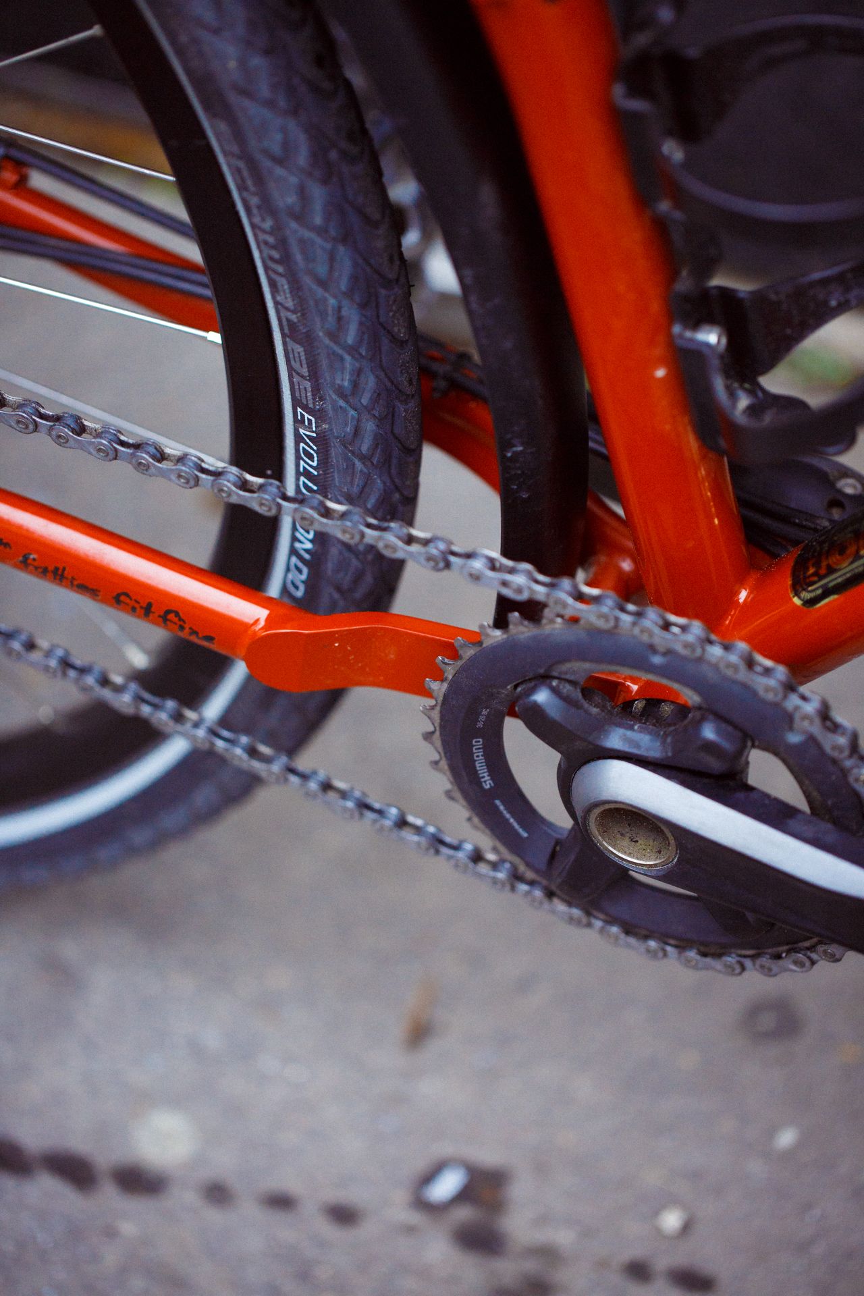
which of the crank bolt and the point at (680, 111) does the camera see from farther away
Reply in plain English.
Of the crank bolt and the point at (680, 111), the one farther from the camera is the crank bolt.
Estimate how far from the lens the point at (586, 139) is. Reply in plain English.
In this image, the depth of the point at (586, 139) is roughly 413 millimeters.
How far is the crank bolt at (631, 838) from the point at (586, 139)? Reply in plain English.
The point at (586, 139) lies at a distance from the crank bolt at (631, 838) of about 194 millimeters.
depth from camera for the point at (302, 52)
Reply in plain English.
From the viewpoint of this photo, the point at (302, 52) is 428 millimeters away.
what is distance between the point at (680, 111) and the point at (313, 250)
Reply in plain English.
Taking depth into account, the point at (680, 111) and the point at (313, 250) are 102 millimeters apart.
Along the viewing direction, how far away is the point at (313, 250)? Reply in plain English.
Measured from the camera, the point at (313, 250) is 450 millimeters away.
